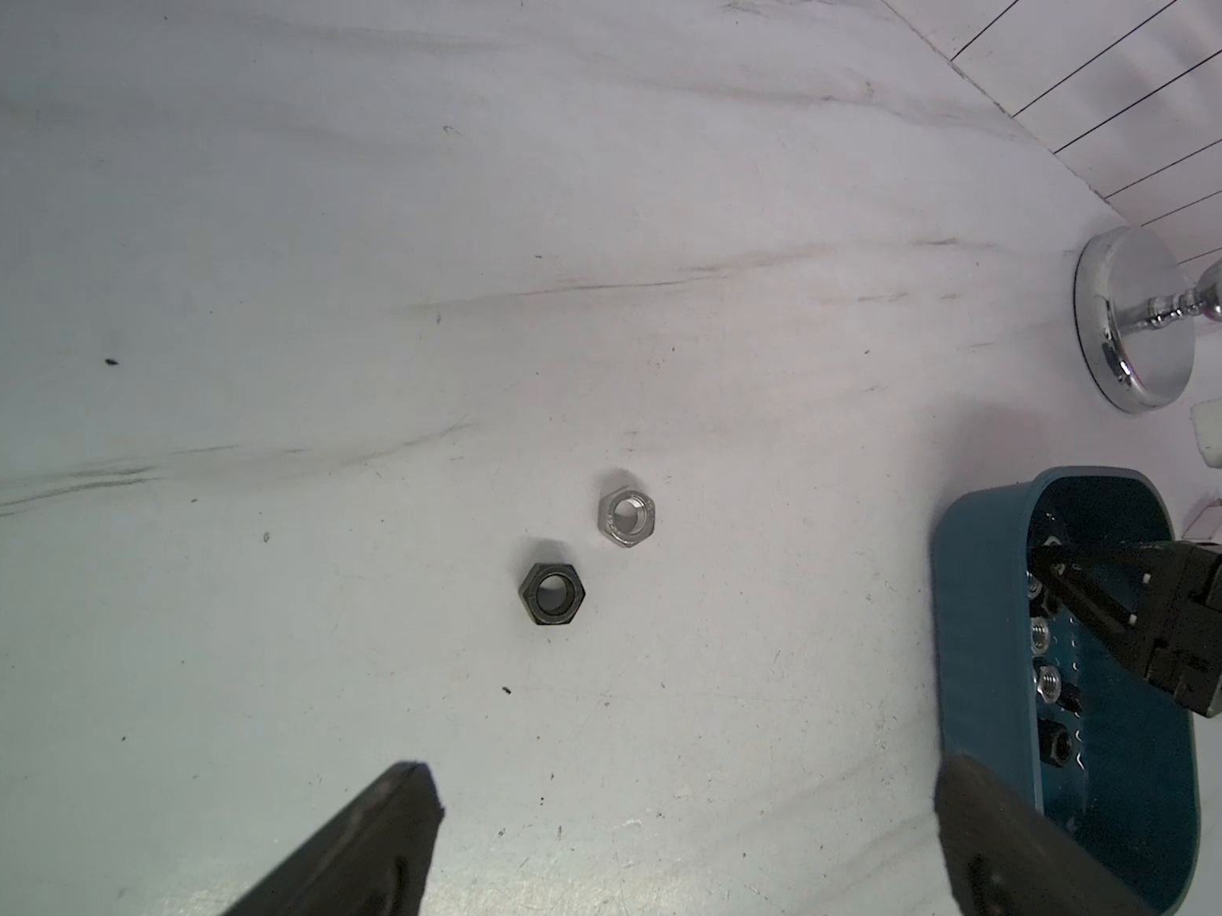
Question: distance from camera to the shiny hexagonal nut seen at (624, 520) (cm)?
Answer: about 24.5 centimeters

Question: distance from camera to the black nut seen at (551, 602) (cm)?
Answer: about 22.7 centimeters

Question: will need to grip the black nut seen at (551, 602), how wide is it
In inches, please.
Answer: about 1.0 inches

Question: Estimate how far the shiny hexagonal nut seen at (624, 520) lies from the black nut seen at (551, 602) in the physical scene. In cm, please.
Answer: about 4.7 centimeters

